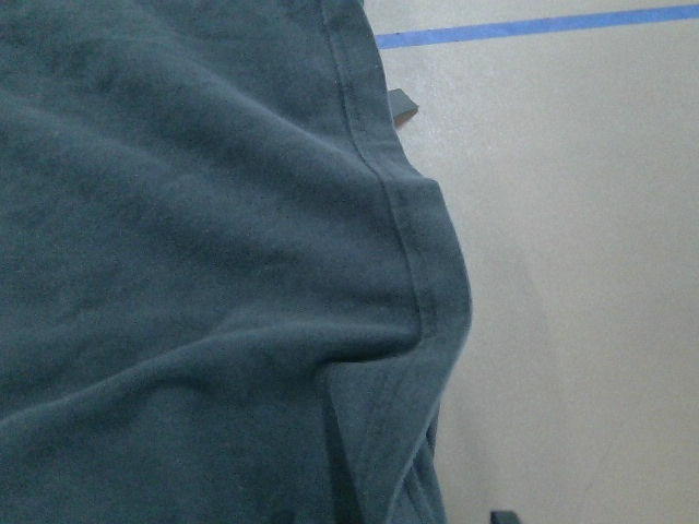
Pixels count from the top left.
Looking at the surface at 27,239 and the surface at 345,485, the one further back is the surface at 27,239.
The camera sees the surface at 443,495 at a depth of 19.8 cm.
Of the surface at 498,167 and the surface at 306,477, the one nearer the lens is the surface at 306,477.
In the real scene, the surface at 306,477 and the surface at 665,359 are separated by 16.2 cm, point to point.
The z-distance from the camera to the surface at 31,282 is 21.4 cm.
